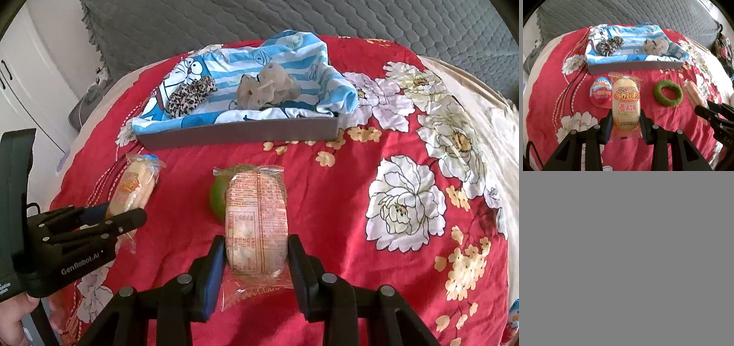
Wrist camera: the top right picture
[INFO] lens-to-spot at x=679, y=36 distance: 36.9 cm
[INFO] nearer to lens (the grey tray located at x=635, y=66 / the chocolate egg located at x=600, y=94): The chocolate egg
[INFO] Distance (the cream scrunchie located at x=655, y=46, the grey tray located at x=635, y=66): 9.6 cm
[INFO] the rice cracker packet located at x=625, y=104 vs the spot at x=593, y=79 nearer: The rice cracker packet located at x=625, y=104
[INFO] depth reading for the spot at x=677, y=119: 16.9 cm
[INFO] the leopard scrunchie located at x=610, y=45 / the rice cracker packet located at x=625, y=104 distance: 21.9 cm
